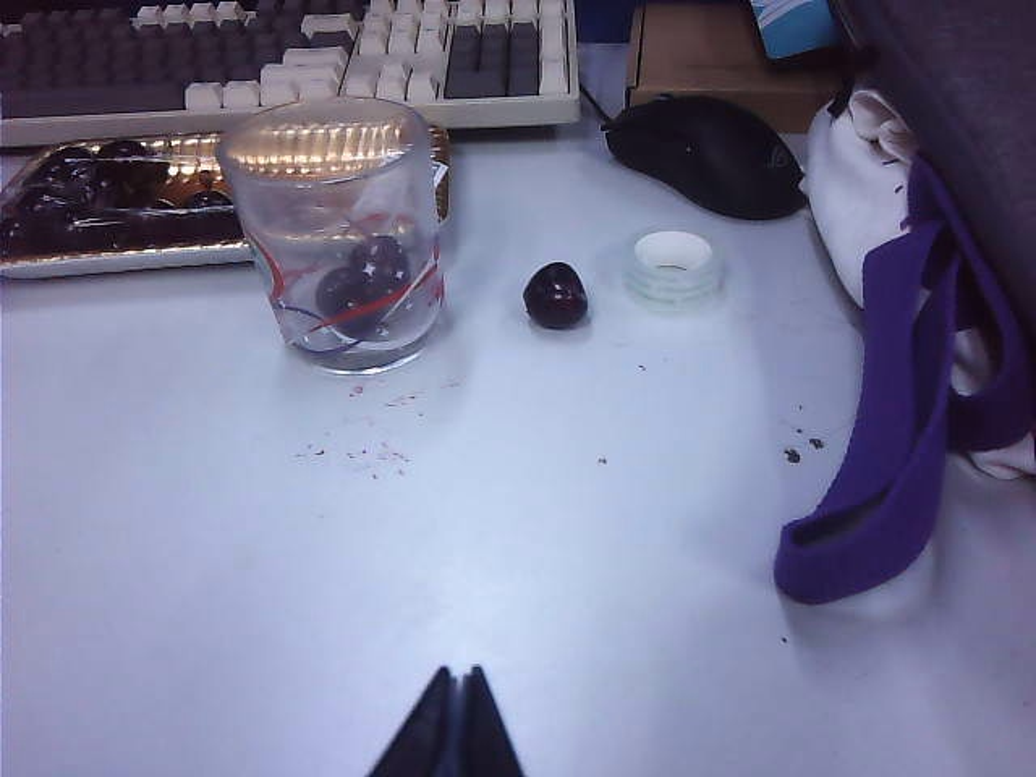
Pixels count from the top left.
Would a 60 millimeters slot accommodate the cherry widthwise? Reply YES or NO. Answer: YES
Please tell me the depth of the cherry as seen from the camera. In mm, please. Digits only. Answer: 321
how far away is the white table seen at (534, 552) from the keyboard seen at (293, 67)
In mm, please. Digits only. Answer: 378
